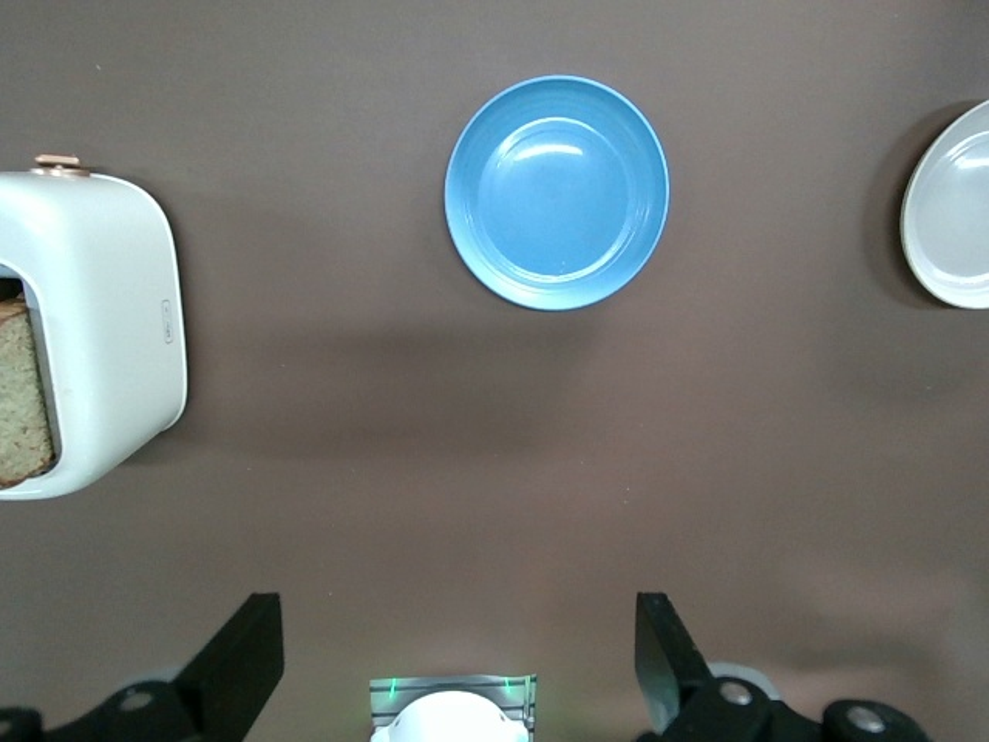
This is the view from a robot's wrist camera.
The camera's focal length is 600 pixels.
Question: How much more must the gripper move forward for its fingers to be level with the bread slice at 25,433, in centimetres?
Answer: approximately 22.6 centimetres

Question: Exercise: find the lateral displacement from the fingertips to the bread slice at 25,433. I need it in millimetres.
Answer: left 302 millimetres

